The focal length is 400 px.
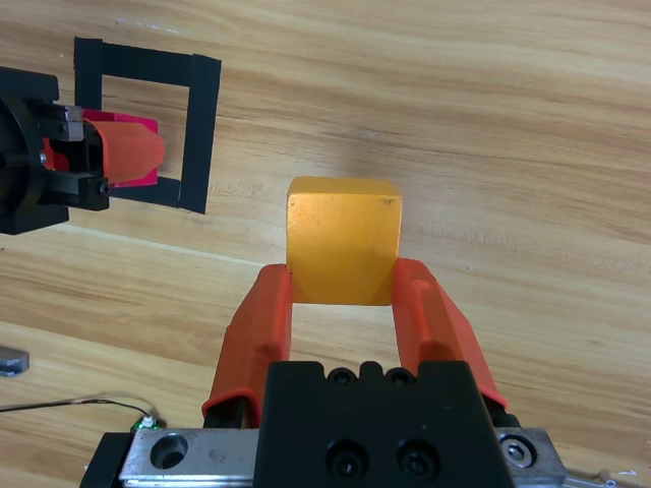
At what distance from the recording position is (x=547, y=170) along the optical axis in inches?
9.82

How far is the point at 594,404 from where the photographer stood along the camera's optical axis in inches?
11.09

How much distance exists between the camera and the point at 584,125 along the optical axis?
241 millimetres

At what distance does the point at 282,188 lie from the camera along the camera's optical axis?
271mm

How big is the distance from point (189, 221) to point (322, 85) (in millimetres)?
130

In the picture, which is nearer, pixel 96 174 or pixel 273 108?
pixel 96 174

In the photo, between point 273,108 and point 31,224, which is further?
point 273,108

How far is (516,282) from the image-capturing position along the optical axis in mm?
268

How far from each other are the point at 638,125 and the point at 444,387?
25.3cm

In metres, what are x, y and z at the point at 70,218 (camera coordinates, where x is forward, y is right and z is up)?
(0.293, -0.189, 0.026)

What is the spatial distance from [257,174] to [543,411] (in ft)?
0.87

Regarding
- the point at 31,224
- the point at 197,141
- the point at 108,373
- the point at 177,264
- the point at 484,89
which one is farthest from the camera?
the point at 108,373

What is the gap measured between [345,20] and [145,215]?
0.19m

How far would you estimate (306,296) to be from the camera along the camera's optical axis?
151 mm

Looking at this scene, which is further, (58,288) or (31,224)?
(58,288)

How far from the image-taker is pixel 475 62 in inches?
9.45

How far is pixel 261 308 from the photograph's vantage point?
0.12 meters

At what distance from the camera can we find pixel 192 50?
10.11 inches

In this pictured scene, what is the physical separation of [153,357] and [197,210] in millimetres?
125

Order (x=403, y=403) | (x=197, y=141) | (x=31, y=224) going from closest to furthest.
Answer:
1. (x=403, y=403)
2. (x=31, y=224)
3. (x=197, y=141)

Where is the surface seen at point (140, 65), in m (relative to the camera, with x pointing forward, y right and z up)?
(0.263, -0.123, 0.124)

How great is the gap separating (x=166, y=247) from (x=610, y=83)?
0.31 meters

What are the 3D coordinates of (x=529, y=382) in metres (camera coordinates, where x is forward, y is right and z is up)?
(0.283, 0.146, -0.093)
